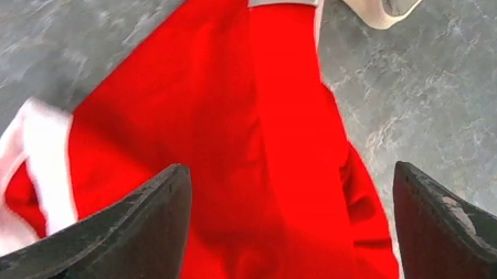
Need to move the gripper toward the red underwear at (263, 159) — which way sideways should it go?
Left
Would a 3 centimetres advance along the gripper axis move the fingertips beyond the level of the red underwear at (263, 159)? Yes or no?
No
